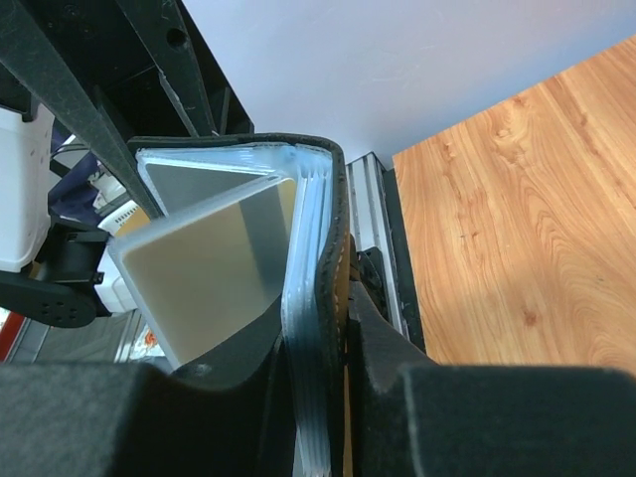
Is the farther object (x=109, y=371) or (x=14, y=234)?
(x=14, y=234)

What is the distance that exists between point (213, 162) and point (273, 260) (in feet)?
0.127

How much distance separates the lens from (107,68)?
0.182 meters

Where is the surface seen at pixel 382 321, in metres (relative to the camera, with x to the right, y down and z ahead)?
(0.016, 0.020, 0.103)

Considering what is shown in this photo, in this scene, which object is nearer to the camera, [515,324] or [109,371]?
[109,371]

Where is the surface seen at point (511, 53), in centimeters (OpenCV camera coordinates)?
(27.8, -26.6, 59.2)

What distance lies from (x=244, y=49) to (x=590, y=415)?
2.118 feet

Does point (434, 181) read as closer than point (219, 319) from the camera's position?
No

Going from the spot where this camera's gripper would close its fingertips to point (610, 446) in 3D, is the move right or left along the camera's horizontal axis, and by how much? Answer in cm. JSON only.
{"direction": "right", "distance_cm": 1.7}

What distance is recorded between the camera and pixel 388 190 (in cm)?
68.0

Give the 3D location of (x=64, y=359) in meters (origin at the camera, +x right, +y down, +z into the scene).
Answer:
(-1.625, 0.775, 2.838)

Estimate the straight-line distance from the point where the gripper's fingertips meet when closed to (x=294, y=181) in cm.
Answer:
4.4

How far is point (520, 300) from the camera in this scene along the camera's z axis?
0.434m

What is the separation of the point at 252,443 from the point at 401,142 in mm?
696

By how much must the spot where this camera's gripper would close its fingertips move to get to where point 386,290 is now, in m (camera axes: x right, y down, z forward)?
(0.084, 0.048, 0.395)

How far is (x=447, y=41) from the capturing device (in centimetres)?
58.5

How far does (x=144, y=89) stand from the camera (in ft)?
0.627

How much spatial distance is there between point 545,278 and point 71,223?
495 mm

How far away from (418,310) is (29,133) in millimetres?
411

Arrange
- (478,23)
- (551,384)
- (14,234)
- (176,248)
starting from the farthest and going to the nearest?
(478,23) → (14,234) → (176,248) → (551,384)

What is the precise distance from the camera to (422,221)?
1.892 feet

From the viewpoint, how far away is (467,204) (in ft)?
1.791

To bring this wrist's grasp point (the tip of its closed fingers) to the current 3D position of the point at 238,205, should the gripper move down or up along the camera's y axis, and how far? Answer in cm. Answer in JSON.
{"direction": "up", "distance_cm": 2.8}

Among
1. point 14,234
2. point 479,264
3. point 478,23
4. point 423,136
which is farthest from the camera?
point 423,136

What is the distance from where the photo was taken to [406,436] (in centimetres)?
3.2

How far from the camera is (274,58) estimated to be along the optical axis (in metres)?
0.609

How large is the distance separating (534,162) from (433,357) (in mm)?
276
